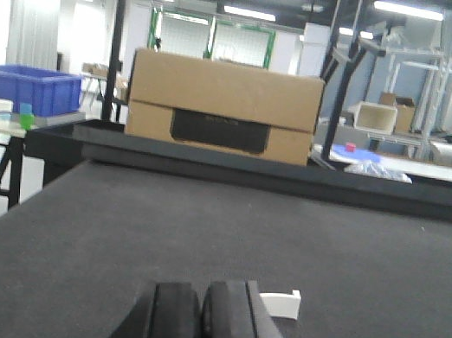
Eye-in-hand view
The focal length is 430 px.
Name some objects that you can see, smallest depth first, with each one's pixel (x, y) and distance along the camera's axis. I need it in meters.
white plastic object: [277, 305], 0.479 m
brown cardboard box: [226, 107], 1.056 m

